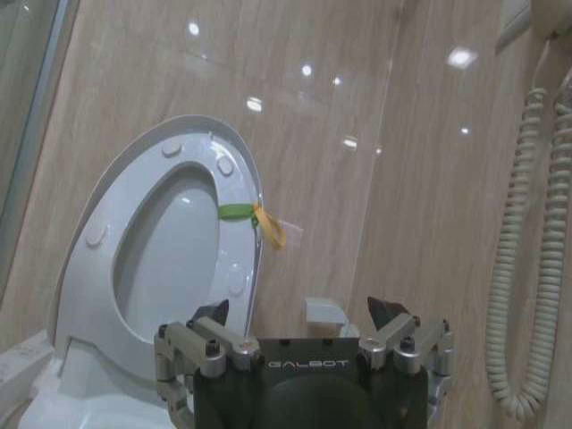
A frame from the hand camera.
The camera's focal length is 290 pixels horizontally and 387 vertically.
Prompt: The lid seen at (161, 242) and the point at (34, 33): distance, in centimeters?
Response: Roughly 69.7 centimeters.

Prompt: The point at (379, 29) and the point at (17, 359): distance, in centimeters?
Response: Roughly 117.9 centimeters.

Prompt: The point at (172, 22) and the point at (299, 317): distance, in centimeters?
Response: Roughly 84.3 centimeters.

